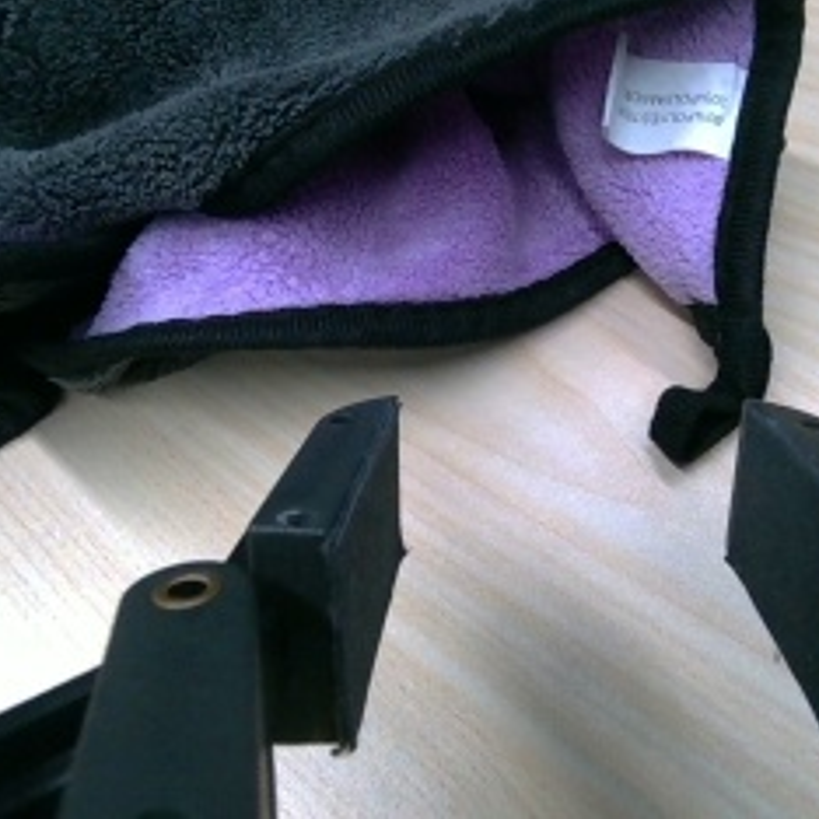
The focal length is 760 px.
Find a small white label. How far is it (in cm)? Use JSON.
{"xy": [670, 110], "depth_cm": 15.7}
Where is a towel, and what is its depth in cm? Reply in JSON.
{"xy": [306, 162], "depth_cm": 14.4}
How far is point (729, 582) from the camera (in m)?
0.137
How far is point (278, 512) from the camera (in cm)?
7.3
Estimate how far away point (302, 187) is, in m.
0.152
